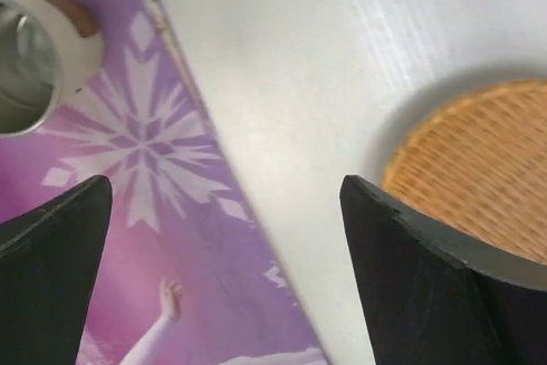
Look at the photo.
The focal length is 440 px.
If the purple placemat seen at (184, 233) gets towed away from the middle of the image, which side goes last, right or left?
Right.

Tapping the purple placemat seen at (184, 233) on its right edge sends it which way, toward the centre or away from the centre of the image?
Away from the centre.

